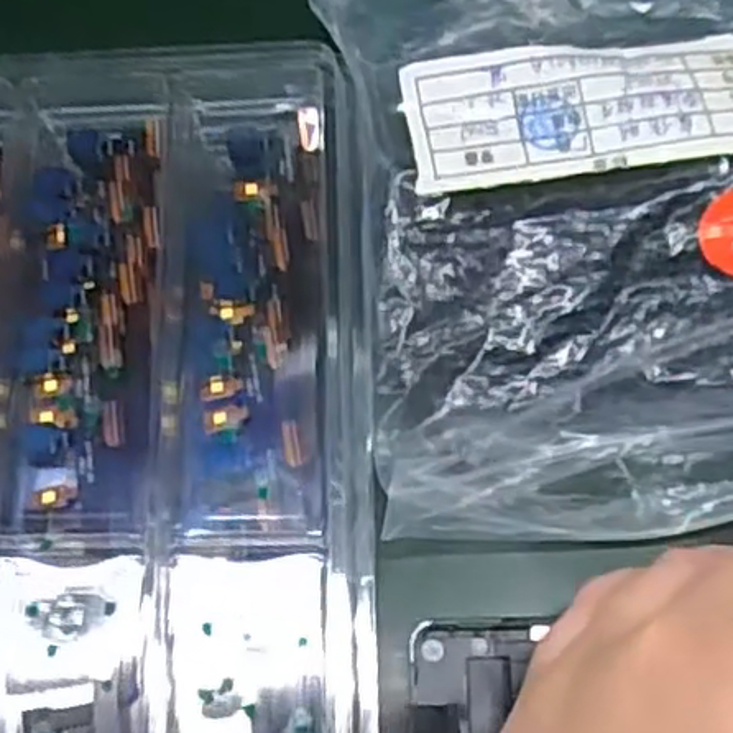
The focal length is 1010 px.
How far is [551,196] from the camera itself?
0.27 meters

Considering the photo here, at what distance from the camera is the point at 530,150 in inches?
10.46

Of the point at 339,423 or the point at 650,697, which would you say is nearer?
the point at 650,697

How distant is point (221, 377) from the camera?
26.2 cm

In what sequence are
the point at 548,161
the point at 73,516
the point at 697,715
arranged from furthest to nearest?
the point at 548,161, the point at 73,516, the point at 697,715

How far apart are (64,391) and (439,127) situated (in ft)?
0.39

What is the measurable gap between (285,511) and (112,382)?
5.5 centimetres

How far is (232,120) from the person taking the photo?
287 mm

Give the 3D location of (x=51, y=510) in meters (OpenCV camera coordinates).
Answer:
(-0.076, 0.035, 0.241)

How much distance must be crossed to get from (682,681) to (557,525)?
86 millimetres

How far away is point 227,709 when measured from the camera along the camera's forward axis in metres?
0.23

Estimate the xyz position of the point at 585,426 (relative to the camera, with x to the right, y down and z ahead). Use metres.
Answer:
(0.049, 0.013, 0.223)

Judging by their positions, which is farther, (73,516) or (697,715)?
(73,516)

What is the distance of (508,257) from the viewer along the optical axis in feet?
0.86

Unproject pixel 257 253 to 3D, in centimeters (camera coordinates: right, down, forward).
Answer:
(-3.0, -3.0, 27.7)

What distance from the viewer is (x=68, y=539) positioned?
0.777 feet

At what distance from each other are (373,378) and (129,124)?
102 mm

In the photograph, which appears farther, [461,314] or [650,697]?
[461,314]

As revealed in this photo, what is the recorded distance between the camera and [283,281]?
27.4 centimetres

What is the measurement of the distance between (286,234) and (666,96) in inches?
4.18

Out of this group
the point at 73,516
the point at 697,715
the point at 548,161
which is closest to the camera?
the point at 697,715

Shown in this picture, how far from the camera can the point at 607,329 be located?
10.20 inches
